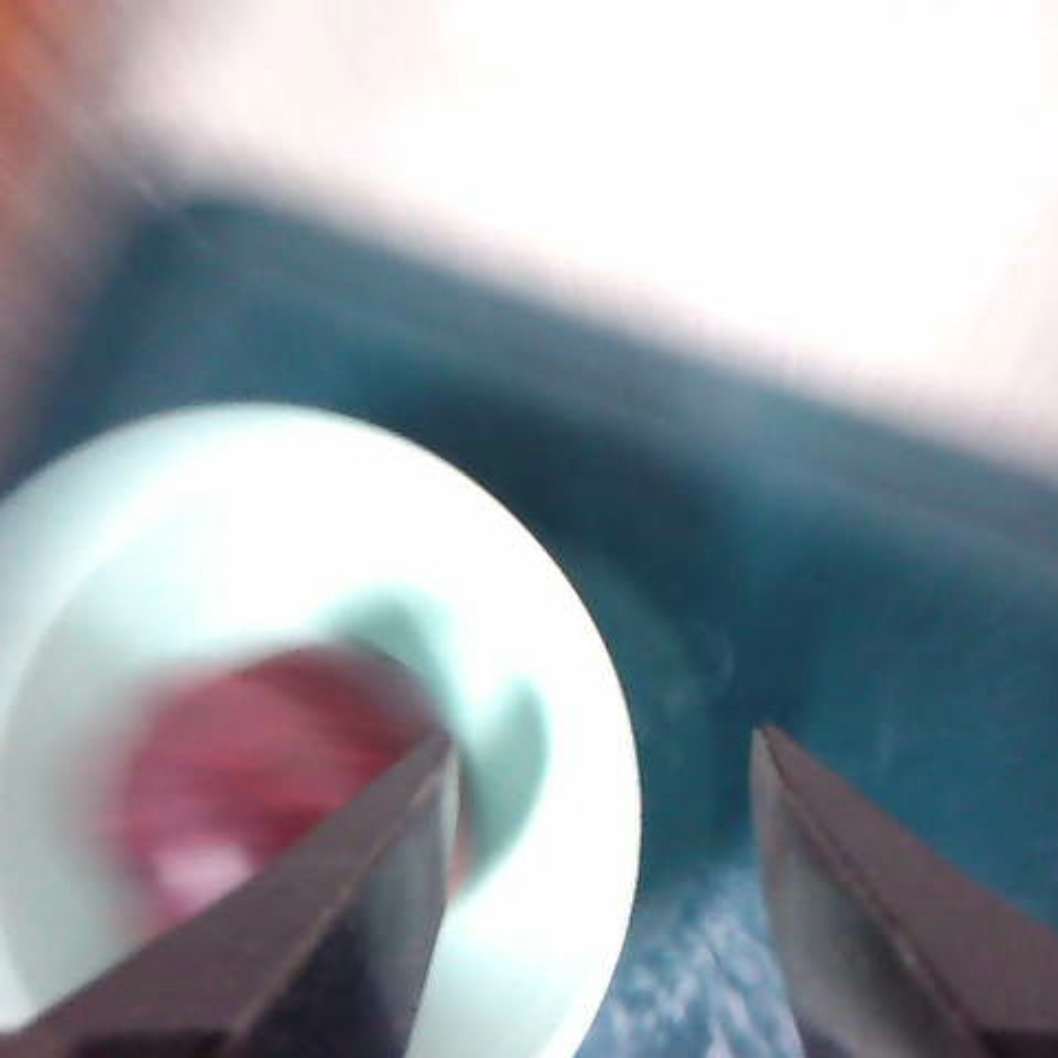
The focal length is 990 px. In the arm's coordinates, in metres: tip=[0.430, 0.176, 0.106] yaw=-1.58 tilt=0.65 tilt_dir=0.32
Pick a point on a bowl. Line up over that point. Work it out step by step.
Bowl: at (558, 730)
Spot straight below the gripper: (693, 768)
Offset right in the picture ~ -0.022 m
Offset up in the picture ~ 0.006 m
Picture right, in the arm's axes = (cos(yaw), sin(yaw)) = (cos(-1.58), sin(-1.58)) = (-0.009, -1.000)
Picture up, in the arm's axes = (-sin(yaw), cos(yaw)) = (1.000, -0.009)
Move = offset right * picture right + offset up * picture up = -0.022 * (-0.009, -1.000) + 0.006 * (1.000, -0.009) = (0.006, 0.022) m
New position = tip + move = (0.430, 0.176) + (0.006, 0.022) = (0.436, 0.198) m
Length of the move = sqrt(0.006**2 + 0.022**2) = 0.023 m
Already lined up (within 0.02 m)? 0.023 >= 0.02, so no
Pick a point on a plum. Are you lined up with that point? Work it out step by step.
Plum: at (241, 783)
Spot straight below the gripper: (693, 768)
Offset right in the picture ~ -0.075 m
Offset up in the picture ~ -0.004 m
Picture right, in the arm's axes = (cos(yaw), sin(yaw)) = (cos(-1.58), sin(-1.58)) = (-0.009, -1.000)
Picture up, in the arm's axes = (-sin(yaw), cos(yaw)) = (1.000, -0.009)
Move = offset right * picture right + offset up * picture up = -0.075 * (-0.009, -1.000) + (-0.004) * (1.000, -0.009) = (-0.003, 0.075) m
New position = tip + move = (0.430, 0.176) + (-0.003, 0.075) = (0.427, 0.251) m
Length of the move = sqrt((-0.003)**2 + 0.075**2) = 0.075 m
Lined up (within 0.02 m)? 0.075 >= 0.02, so no
